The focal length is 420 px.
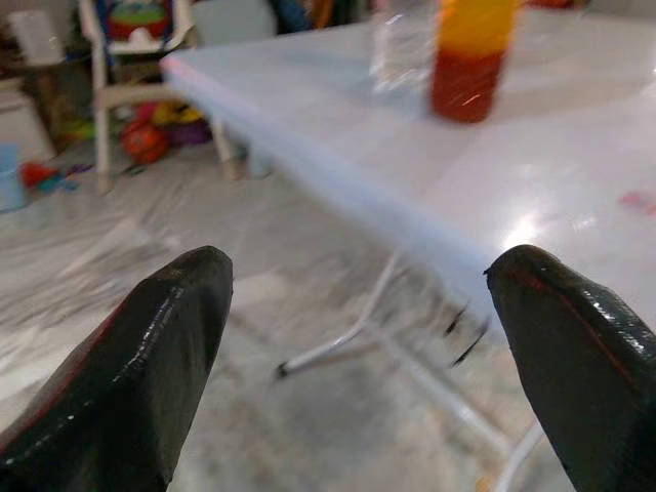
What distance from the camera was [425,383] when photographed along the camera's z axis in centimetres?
96.2

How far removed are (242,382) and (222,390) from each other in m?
0.046

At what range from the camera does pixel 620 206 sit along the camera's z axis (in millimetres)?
277

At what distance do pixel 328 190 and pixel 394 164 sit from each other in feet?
0.215

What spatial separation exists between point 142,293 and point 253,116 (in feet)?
1.330

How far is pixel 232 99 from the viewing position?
0.481 m

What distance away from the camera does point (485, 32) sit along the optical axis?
331 mm

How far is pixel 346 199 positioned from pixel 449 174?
85 millimetres

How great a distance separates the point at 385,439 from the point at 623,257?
2.507ft

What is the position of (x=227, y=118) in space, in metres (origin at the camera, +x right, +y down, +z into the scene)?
(-0.120, -0.147, 0.501)

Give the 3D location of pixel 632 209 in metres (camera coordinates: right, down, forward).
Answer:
(0.201, -0.021, 0.274)

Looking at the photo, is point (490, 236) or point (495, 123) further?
point (495, 123)

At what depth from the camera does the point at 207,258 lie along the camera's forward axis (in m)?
0.089

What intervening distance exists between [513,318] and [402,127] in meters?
0.325

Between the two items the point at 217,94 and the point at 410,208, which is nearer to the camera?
the point at 410,208

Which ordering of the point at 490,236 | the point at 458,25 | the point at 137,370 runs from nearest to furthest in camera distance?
the point at 137,370, the point at 490,236, the point at 458,25

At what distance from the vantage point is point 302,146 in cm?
38.5

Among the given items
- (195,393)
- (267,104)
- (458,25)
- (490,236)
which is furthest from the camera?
(267,104)

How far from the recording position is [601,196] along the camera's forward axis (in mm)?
287

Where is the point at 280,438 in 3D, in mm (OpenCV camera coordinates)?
(-99, 417, 883)

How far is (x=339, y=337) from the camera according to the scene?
3.277ft

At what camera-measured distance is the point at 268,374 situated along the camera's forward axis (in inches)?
39.29
